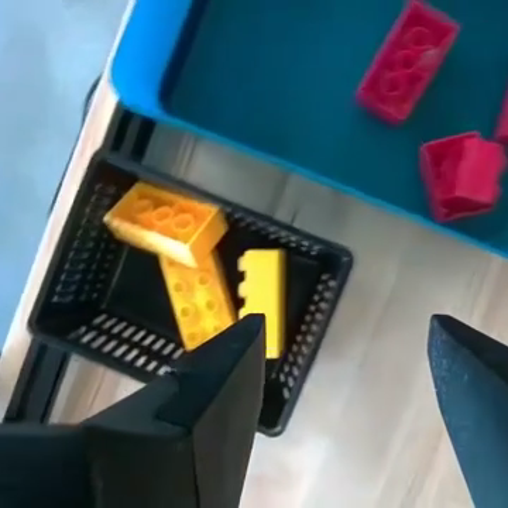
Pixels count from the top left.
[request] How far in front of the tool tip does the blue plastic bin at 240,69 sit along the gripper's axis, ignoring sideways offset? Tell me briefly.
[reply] Something like 22.5 cm.
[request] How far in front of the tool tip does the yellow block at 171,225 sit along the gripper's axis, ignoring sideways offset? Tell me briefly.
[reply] Something like 16.1 cm.
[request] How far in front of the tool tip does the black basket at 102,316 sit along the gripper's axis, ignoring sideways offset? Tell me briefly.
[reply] Something like 16.8 cm.
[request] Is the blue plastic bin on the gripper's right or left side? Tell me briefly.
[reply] left
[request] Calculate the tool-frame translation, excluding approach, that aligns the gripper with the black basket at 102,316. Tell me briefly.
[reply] It's 14.8 cm left and 8.1 cm down.
